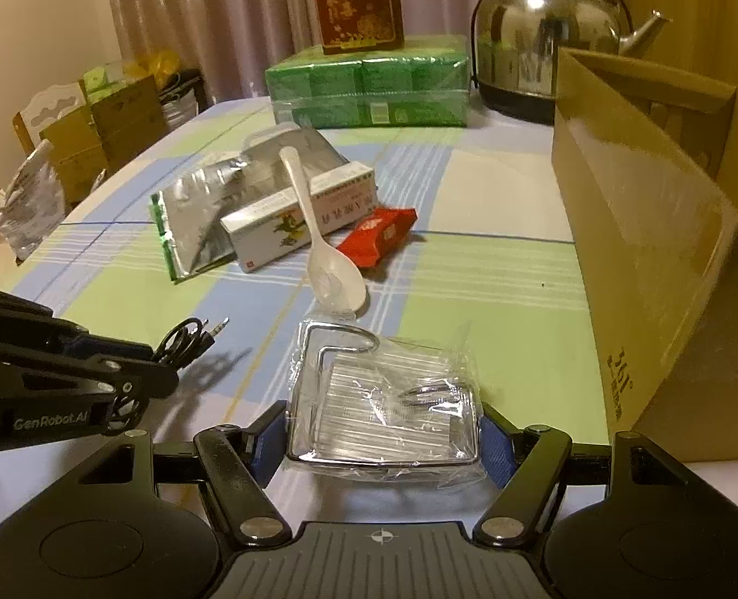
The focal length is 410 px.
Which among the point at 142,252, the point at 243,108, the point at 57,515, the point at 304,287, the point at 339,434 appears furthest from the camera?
the point at 243,108

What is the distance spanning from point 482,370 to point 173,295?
22.2cm

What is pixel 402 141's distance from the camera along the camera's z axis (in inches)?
17.50

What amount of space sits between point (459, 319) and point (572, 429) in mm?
91

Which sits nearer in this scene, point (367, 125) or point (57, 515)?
point (57, 515)

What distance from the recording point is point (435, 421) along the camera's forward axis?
12.2cm

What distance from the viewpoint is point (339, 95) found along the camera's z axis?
0.466 meters

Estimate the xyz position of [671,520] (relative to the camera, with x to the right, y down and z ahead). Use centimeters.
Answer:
(5.1, 3.7, 4.7)

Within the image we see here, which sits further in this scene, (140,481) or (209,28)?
(209,28)

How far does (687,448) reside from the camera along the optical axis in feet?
0.430

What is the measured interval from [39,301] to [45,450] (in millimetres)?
192

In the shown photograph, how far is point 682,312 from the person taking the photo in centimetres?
10.3

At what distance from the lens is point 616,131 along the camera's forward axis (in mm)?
166

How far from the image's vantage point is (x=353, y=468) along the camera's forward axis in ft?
0.367

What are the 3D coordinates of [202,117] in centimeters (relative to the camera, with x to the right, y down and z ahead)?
(-30.9, -33.8, 66.4)

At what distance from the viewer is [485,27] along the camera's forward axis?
1.515 feet

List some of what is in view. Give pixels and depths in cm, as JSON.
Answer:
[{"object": "wrapped rack", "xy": [382, 402], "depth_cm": 12.7}]

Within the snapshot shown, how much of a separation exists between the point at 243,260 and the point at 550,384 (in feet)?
0.711
